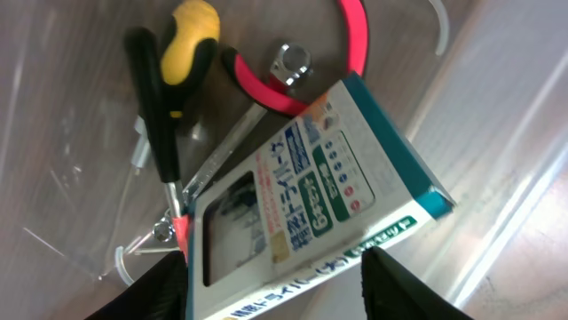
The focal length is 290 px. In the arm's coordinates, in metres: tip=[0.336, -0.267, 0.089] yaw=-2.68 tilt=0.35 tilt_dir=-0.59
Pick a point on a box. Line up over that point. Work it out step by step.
Box: pixel (334, 191)
Spot straight below the gripper: (294, 232)
Error right in the image ≈ 0.016 m
Error up in the image ≈ 0.017 m
Image right, in the arm's axes = (cos(yaw), sin(yaw)) = (cos(-2.68), sin(-2.68)) = (-0.895, -0.445)
Image up, in the arm's axes = (-sin(yaw), cos(yaw)) = (0.445, -0.895)
Move = error right · image right + error up · image up = 0.016 · (-0.895, -0.445) + 0.017 · (0.445, -0.895) = (-0.007, -0.022) m
New position = tip + move = (0.336, -0.267) + (-0.007, -0.022) = (0.329, -0.289) m
Distance to move = √((-0.007)² + (-0.022)²) = 0.023 m
Lined up to begin with (within 0.02 m)? 0.023 ≥ 0.02, so no
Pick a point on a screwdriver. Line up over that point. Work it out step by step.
Screwdriver: pixel (166, 80)
Spot straight below the gripper: (294, 232)
Error right in the image ≈ -0.079 m
Error up in the image ≈ 0.066 m
Image right, in the arm's axes = (cos(yaw), sin(yaw)) = (cos(-2.68), sin(-2.68)) = (-0.895, -0.445)
Image up, in the arm's axes = (-sin(yaw), cos(yaw)) = (0.445, -0.895)
Move = error right · image right + error up · image up = -0.079 · (-0.895, -0.445) + 0.066 · (0.445, -0.895) = (0.100, -0.024) m
New position = tip + move = (0.336, -0.267) + (0.100, -0.024) = (0.436, -0.291) m
Distance to move = √(0.100² + (-0.024)²) = 0.103 m
Lined up to begin with (within 0.02 m)? 0.103 ≥ 0.02, so no
